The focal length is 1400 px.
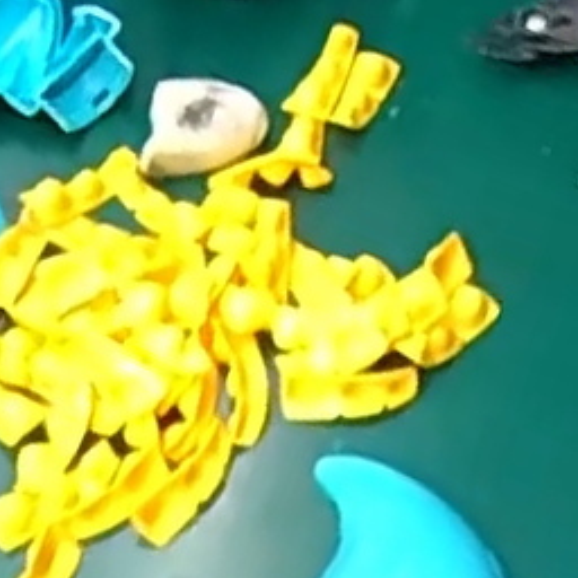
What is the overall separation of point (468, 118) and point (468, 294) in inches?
2.26

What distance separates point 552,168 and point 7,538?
0.520ft

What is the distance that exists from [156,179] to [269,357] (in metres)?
0.06

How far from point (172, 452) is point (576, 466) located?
8.7 centimetres

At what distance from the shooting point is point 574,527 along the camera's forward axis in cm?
29.6

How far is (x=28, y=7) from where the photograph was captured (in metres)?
0.36

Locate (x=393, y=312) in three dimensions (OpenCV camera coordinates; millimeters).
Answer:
(23, 5, 309)

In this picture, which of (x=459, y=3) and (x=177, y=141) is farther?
(x=459, y=3)

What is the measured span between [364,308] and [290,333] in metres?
0.02

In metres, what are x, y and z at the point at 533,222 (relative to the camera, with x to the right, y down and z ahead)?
(0.060, -0.016, 0.342)

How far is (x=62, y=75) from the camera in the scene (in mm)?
349

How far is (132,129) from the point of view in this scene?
362 millimetres

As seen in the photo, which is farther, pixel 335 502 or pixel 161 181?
pixel 161 181

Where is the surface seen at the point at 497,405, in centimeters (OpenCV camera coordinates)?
(4.6, 2.6, 31.2)

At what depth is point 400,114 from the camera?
357 millimetres

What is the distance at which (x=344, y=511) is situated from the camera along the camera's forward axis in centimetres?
29.1

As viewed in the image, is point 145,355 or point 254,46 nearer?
point 145,355

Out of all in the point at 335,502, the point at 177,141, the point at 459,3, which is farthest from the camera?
the point at 459,3

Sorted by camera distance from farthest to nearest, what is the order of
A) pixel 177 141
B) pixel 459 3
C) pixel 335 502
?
1. pixel 459 3
2. pixel 177 141
3. pixel 335 502

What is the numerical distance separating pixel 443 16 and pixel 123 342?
0.444ft

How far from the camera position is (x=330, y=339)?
30.5cm

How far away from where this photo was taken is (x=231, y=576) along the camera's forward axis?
288 millimetres

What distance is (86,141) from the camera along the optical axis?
0.36 metres
